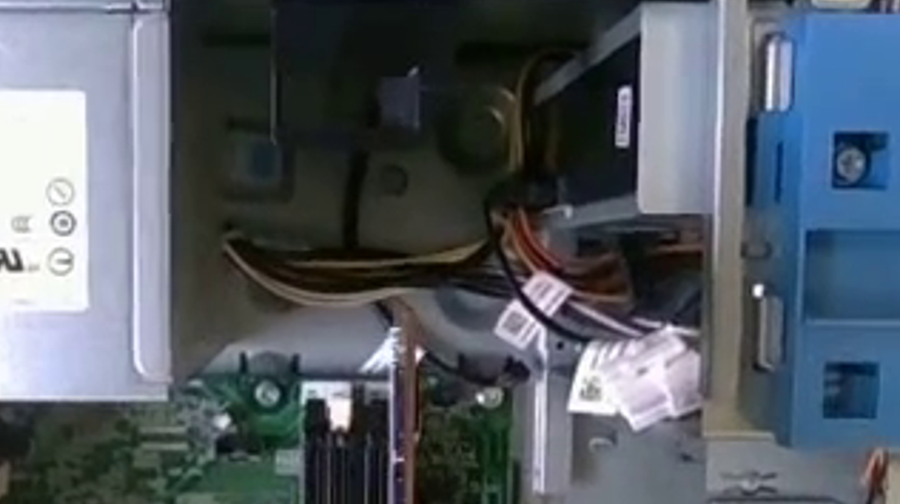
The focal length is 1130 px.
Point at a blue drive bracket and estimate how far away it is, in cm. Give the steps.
Pixel: (875, 186)
Edges: (865, 448), (885, 16)
Apparent size = sqrt((885 - 865)^2 + (448 - 16)^2) = 432 px
True size: about 8.1 cm
Distance = focal length * true size / apparent size = 1130 * 8.1 / 432 = 21.2 cm
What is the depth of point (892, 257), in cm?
21.7
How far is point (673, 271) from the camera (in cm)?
35.9
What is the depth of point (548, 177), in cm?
30.3
